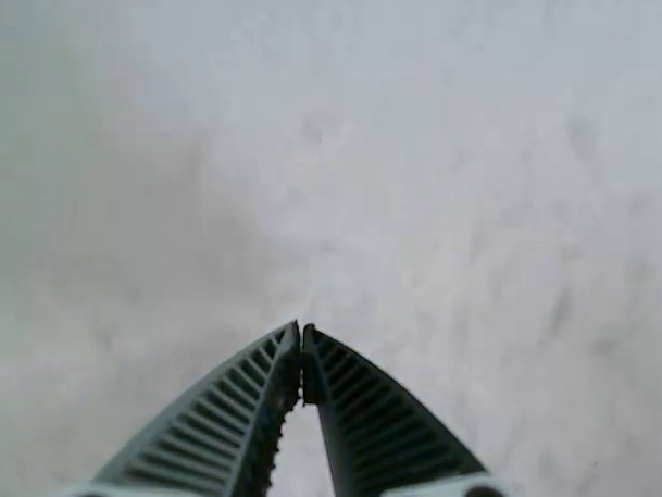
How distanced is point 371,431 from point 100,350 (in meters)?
0.09

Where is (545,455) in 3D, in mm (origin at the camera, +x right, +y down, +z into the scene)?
(69, 66, 159)

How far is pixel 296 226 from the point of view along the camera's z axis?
147 mm

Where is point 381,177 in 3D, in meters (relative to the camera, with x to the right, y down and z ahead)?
(0.015, -0.021, 0.147)

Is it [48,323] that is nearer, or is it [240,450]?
[240,450]

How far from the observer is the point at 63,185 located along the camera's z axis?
0.467 ft

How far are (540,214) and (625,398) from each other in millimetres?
67

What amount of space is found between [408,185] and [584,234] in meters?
0.06

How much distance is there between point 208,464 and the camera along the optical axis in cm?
8.3

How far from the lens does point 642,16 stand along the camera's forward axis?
0.489 feet

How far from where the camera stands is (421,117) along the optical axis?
5.78 inches

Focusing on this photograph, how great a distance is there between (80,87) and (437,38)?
10.4 cm

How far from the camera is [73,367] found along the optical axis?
14.7 cm

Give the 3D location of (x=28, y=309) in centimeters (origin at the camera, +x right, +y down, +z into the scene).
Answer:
(-8.9, 1.8, 14.5)

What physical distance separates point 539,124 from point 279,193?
0.266 feet

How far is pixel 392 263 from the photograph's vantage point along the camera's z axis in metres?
0.15

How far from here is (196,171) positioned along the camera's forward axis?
0.14 m

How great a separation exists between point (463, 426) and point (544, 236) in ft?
0.21

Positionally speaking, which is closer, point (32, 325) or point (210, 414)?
point (210, 414)

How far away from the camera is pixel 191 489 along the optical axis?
78mm

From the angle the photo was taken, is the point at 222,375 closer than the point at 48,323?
Yes
